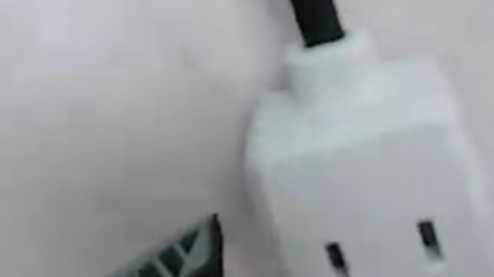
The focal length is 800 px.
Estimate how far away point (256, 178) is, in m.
0.114
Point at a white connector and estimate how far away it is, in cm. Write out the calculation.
Pixel: (363, 169)
Edge pixels: (285, 261), (487, 197)
Size in pixels = √((487 - 285)² + (261 - 197)²) = 212 px
True size ≈ 3.0 cm
Depth = focal length × true size / size in pixels = 800 × 3.0 / 212 = 11.3 cm
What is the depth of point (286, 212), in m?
0.112
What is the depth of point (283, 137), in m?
0.112
